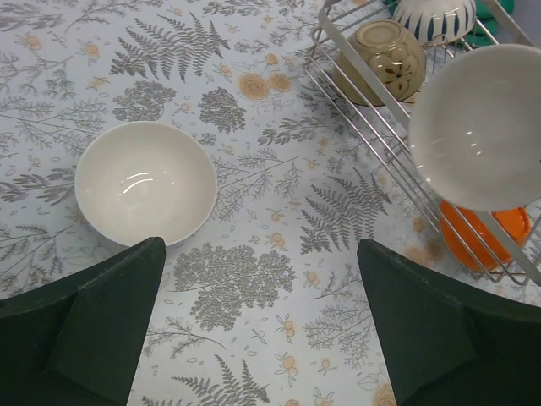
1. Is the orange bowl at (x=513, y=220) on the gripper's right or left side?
Right.
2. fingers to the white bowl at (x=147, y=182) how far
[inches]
9 inches.
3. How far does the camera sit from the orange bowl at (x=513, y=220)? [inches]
16 inches.
